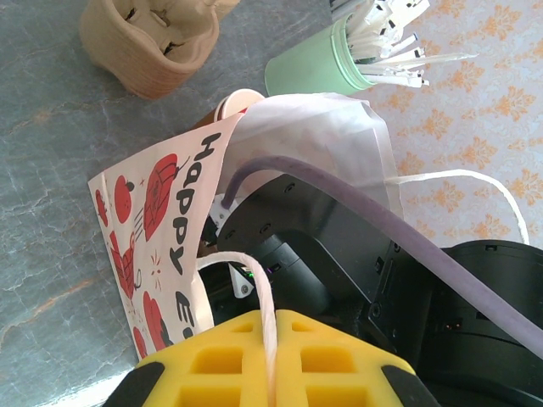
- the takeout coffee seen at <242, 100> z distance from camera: 0.367 meters
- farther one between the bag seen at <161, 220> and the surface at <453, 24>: The surface at <453, 24>
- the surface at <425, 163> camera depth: 0.663 meters
